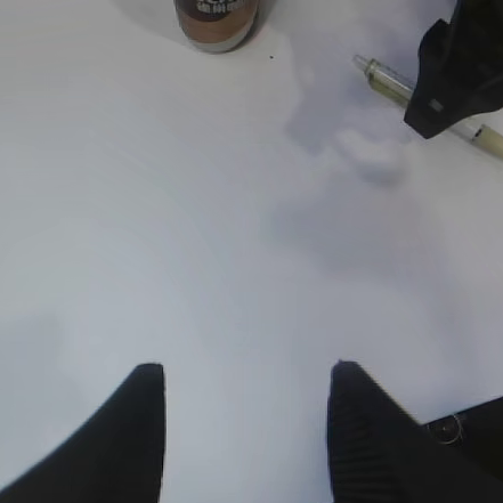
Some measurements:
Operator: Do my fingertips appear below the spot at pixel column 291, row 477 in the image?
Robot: nope
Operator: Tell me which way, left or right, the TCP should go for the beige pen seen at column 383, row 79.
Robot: right
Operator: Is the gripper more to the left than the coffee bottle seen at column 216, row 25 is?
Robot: nope
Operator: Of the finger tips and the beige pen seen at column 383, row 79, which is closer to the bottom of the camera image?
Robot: the finger tips
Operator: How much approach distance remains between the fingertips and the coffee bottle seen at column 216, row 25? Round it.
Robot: 27 centimetres
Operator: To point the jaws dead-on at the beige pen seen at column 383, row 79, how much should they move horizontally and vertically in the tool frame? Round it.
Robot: right: 9 centimetres, up: 5 centimetres
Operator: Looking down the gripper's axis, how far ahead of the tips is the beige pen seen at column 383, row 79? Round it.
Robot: 29 centimetres
